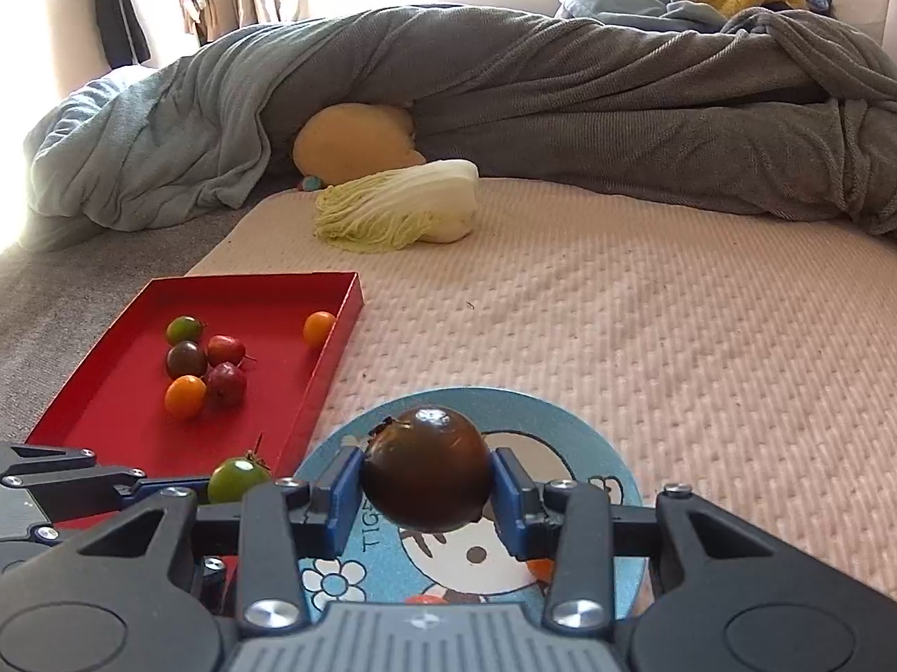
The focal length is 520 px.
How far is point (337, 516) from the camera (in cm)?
10.2
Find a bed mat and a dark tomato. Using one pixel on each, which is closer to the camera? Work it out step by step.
Bed mat: at (705, 334), depth ≈ 38.0 cm
Dark tomato: at (428, 466), depth ≈ 12.6 cm
Comparison: 12.6 < 38.0
Answer: dark tomato
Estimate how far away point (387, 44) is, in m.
0.640
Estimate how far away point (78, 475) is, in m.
0.176
